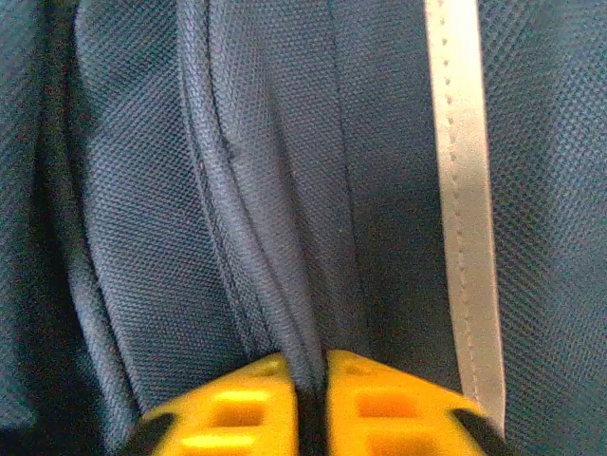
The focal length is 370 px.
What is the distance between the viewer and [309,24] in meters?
0.079

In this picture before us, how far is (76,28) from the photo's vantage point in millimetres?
71

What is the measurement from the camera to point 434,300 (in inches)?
3.84

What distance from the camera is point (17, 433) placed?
0.271 ft

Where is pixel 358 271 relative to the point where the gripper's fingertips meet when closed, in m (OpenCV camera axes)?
(0.012, -0.025, 0.002)

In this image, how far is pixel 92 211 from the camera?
75 mm

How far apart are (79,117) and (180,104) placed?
0.066 ft

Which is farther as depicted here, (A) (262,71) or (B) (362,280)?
(B) (362,280)

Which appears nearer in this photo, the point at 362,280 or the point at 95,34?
the point at 95,34

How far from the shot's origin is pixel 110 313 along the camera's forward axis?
7.7cm

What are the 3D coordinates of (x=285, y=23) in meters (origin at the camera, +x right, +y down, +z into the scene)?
(-0.004, -0.042, 0.076)

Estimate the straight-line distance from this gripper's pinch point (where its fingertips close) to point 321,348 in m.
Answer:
0.008

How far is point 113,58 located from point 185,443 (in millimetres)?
72

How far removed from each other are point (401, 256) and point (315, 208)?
27 mm

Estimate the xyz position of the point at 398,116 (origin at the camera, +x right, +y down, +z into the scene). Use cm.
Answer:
(2.3, -2.7, 9.1)

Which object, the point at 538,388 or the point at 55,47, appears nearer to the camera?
the point at 55,47

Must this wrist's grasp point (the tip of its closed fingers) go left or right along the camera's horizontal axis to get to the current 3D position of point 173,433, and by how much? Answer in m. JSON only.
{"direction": "left", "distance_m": 0.022}

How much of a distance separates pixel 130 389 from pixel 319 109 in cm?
7.4

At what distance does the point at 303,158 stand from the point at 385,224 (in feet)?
0.090

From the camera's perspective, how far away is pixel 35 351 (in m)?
0.080

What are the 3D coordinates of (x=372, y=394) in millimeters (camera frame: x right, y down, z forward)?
(13, 32, 71)

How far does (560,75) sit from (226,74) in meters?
0.084

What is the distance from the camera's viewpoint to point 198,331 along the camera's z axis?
0.084 metres

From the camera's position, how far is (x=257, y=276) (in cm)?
7.5
